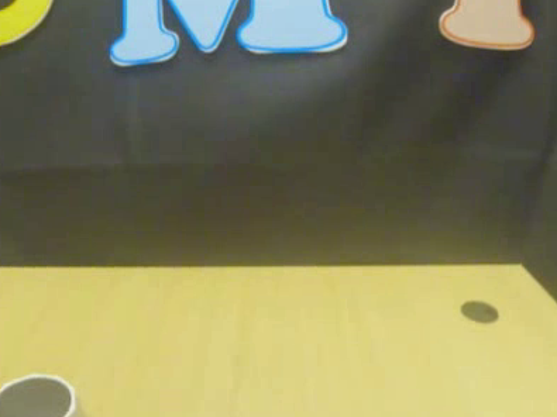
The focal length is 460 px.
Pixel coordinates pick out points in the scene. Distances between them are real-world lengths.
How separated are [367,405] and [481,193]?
1.384ft

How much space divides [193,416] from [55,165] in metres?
0.539

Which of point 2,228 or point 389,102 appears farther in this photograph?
point 2,228

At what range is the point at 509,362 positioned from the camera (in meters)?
0.441

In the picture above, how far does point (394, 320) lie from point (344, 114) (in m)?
0.328

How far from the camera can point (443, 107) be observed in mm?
613

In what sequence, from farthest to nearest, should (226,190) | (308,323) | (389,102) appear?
(226,190) → (389,102) → (308,323)

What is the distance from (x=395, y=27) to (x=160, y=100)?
0.364m

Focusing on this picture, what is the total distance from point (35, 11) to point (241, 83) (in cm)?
40.4

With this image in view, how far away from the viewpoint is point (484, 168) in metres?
0.638

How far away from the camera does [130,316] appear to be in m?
0.569

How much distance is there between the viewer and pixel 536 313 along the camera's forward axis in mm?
537

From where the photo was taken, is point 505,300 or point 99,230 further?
point 99,230

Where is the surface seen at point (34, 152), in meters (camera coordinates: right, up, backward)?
(-0.416, 0.123, -0.698)

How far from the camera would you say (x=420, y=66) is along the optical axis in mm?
594

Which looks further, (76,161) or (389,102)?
(76,161)

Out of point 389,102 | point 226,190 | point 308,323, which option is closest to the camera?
point 308,323

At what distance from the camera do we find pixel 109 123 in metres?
0.682

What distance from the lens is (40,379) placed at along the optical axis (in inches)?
11.78

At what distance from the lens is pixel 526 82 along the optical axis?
22.96 inches

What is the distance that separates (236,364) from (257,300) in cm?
15.1

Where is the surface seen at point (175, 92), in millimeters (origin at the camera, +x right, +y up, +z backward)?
(-153, 204, -657)

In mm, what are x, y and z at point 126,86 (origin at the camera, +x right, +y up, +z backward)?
(-234, 224, -663)
